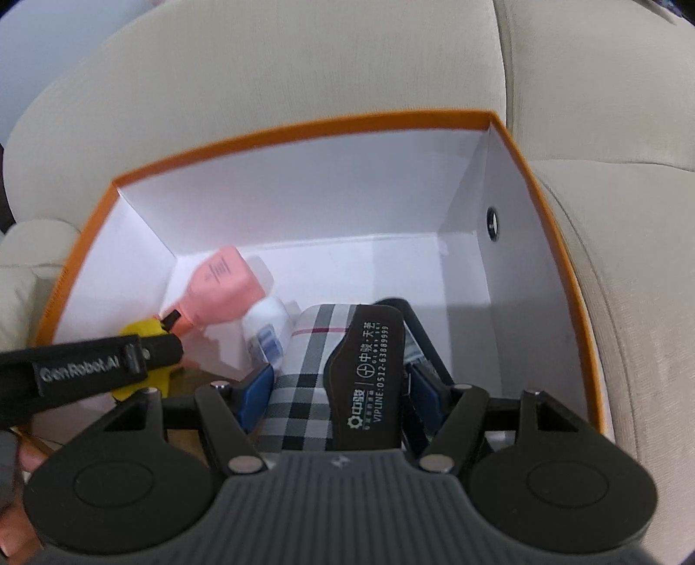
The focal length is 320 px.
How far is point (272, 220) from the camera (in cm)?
25.2
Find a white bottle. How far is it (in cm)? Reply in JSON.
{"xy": [266, 324], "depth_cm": 19.8}
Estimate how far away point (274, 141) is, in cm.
19.0
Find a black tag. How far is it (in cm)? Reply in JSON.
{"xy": [363, 375], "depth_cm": 11.4}
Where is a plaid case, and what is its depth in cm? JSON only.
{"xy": [298, 414], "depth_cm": 11.1}
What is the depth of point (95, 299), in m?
0.194
